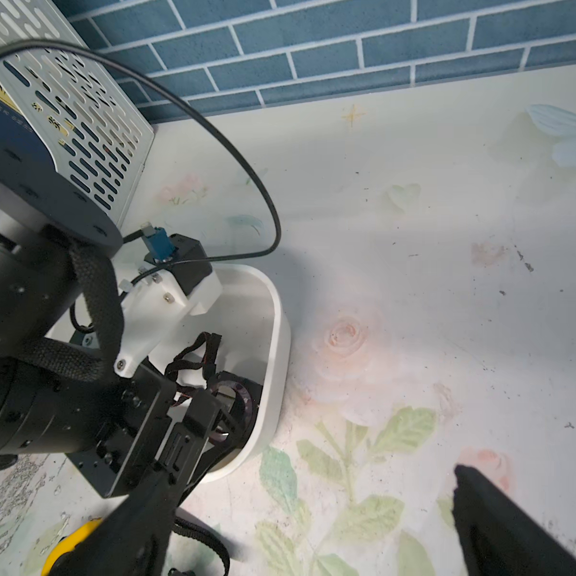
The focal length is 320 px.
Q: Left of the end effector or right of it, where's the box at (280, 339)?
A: Left.
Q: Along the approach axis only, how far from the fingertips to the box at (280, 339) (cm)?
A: 16.6cm.
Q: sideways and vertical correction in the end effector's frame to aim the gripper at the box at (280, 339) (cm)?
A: Left 2.1cm, down 6.2cm.
